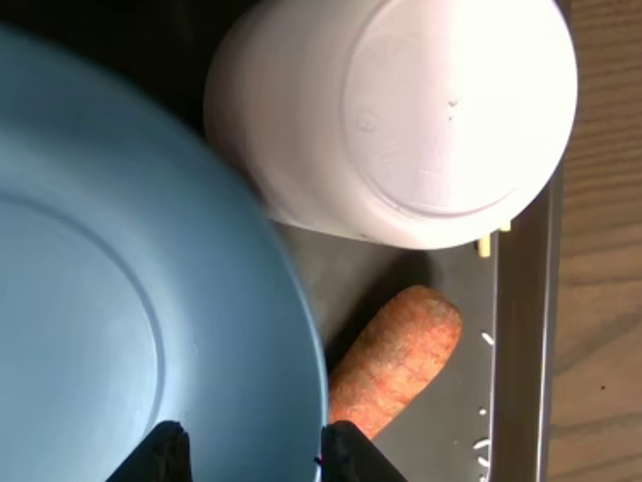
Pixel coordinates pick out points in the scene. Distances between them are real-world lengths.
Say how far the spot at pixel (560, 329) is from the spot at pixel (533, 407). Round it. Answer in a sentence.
The distance from the spot at pixel (560, 329) to the spot at pixel (533, 407) is 0.04 meters.
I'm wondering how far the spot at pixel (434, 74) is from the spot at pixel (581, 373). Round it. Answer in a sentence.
distance from the spot at pixel (581, 373) to the spot at pixel (434, 74) is roughly 0.19 meters
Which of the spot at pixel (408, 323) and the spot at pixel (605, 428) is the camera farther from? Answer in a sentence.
Of the spot at pixel (408, 323) and the spot at pixel (605, 428), the more distant from the viewpoint is the spot at pixel (605, 428).
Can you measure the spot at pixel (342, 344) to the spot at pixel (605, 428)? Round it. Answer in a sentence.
distance from the spot at pixel (342, 344) to the spot at pixel (605, 428) is roughly 0.13 meters
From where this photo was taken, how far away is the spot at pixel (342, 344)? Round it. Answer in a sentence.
The spot at pixel (342, 344) lies at roughly 0.20 meters from the camera.
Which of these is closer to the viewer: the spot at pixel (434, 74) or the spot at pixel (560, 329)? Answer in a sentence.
The nearer to the camera, of the spot at pixel (434, 74) and the spot at pixel (560, 329), is the spot at pixel (434, 74).
